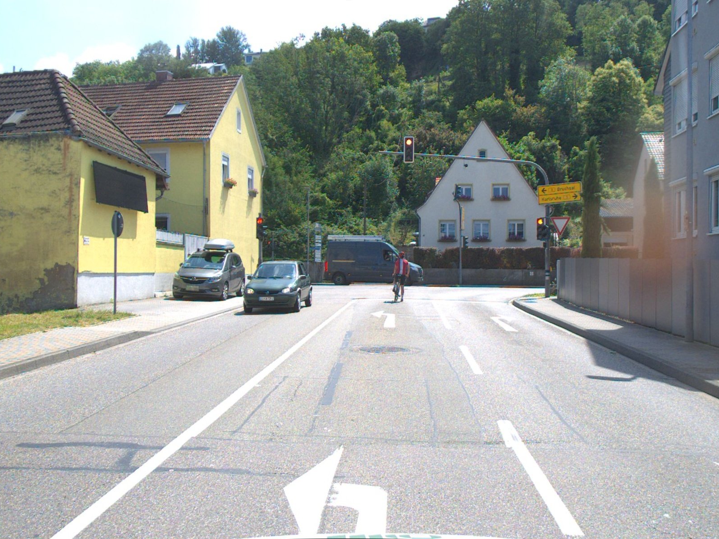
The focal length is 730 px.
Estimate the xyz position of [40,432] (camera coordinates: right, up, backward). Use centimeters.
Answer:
(-285, -139, -645)

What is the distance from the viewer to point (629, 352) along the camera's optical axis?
12.5m

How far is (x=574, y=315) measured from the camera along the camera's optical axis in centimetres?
1922

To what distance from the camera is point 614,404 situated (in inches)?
323

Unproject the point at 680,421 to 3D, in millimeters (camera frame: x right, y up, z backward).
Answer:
(3242, -1470, -7402)

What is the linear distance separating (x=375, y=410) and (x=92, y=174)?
15535mm

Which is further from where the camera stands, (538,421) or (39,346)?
(39,346)

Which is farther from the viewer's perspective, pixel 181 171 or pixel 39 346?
pixel 181 171

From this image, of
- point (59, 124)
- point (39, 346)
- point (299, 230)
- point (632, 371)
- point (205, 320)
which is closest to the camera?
point (632, 371)

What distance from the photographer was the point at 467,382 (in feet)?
30.8

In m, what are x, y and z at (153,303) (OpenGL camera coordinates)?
(-6.51, -1.03, -22.76)

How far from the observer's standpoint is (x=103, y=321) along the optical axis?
1627 cm

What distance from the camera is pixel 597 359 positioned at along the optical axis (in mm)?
11974

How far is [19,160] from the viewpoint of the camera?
2043 centimetres

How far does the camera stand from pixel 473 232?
55.7 m

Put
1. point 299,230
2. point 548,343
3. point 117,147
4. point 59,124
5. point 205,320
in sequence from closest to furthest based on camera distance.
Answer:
point 548,343 < point 205,320 < point 59,124 < point 117,147 < point 299,230

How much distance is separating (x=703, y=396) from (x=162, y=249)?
20.2 metres

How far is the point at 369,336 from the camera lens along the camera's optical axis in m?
14.3

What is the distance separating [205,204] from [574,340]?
19.7 metres

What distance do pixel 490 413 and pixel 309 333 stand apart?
24.3ft

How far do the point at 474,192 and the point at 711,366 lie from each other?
4560cm

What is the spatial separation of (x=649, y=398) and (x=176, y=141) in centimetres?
2523

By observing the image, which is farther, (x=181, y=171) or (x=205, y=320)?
(x=181, y=171)
